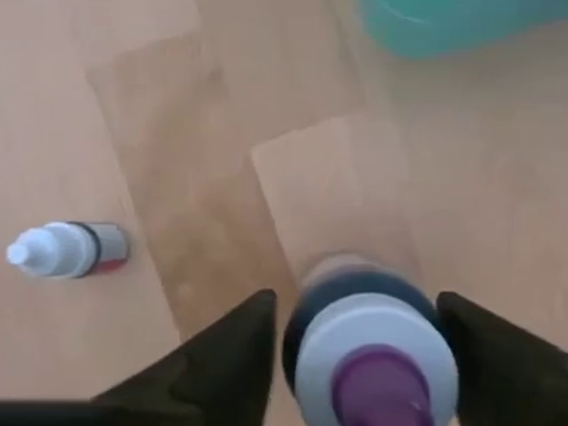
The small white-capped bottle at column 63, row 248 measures 18 millimeters across.
